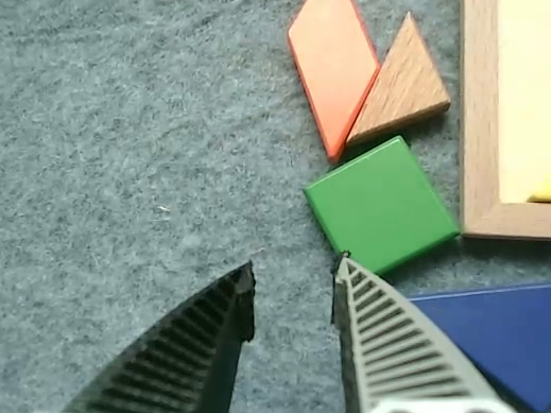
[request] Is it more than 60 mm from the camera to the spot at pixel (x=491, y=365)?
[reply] yep
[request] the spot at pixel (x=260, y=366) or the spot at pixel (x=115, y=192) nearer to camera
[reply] the spot at pixel (x=260, y=366)
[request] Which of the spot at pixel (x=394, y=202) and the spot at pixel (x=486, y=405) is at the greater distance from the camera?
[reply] the spot at pixel (x=394, y=202)
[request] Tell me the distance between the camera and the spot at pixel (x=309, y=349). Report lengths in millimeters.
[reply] 150 mm
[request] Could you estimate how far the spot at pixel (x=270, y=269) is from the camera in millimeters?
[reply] 158 mm
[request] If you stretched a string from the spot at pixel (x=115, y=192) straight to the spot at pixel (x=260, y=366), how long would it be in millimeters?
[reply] 82 mm
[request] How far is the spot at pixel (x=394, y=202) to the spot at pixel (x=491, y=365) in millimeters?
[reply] 52 mm
